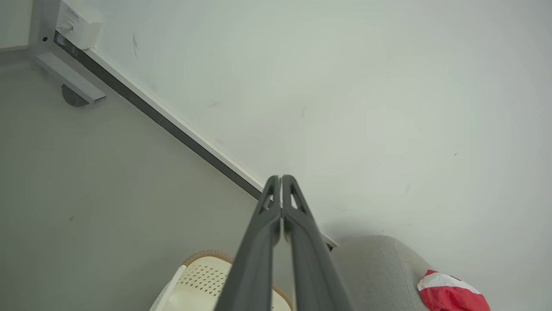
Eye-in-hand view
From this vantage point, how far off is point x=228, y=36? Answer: 52.9 cm
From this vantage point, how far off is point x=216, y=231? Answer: 62.3 cm
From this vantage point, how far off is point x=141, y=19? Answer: 53.7 cm
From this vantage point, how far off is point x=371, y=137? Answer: 61.7 cm
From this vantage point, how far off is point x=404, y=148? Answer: 62.0 cm
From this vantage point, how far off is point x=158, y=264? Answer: 47.1 cm
